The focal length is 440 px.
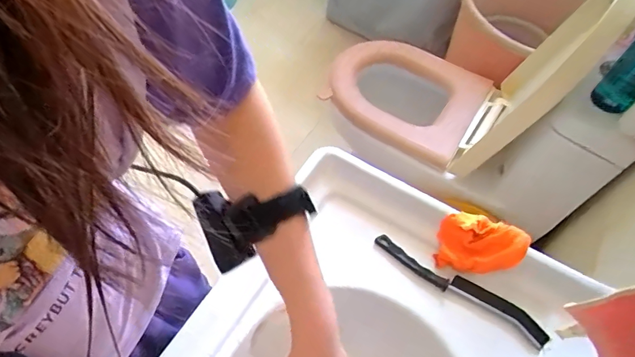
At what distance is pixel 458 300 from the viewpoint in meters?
0.547

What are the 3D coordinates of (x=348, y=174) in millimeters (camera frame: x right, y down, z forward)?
(43, -5, 611)

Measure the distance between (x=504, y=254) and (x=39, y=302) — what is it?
486 mm

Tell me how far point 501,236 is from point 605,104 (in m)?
0.425

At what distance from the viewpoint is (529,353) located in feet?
1.684

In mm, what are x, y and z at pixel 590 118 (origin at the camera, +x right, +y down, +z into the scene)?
(506, -112, 809)

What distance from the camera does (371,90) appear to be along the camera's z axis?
1368mm

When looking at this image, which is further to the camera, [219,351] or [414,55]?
[414,55]

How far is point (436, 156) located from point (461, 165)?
65 mm

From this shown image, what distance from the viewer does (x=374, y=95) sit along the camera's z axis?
4.505 feet

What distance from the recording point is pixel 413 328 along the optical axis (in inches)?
21.00

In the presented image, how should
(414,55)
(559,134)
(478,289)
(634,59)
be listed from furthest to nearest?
(414,55)
(559,134)
(634,59)
(478,289)

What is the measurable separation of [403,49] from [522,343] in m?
0.945

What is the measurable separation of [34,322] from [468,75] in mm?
1170

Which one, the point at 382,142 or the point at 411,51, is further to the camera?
the point at 411,51

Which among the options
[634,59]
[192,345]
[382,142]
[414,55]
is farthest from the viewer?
[414,55]

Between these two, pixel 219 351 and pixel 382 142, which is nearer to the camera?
pixel 219 351

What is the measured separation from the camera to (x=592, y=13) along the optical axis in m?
0.885

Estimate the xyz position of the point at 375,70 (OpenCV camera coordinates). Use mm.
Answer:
(175, -326, 1317)

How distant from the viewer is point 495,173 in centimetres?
103.0

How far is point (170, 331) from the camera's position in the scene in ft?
1.693

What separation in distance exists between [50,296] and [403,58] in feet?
3.690

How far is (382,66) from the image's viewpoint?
51.07 inches
